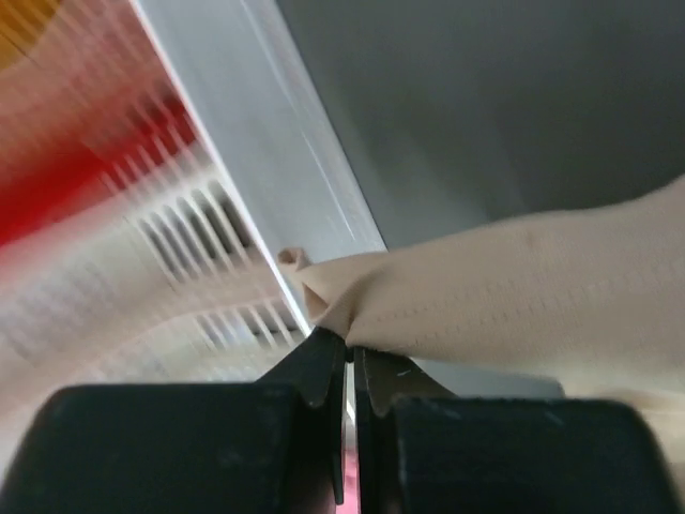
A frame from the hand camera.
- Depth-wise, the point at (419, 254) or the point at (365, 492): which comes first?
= point at (365, 492)
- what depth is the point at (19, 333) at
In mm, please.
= 318
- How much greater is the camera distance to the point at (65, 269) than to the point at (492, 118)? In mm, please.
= 145
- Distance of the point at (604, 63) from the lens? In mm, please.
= 173
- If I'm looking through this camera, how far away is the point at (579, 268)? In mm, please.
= 115
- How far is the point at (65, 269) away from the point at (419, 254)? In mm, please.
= 345
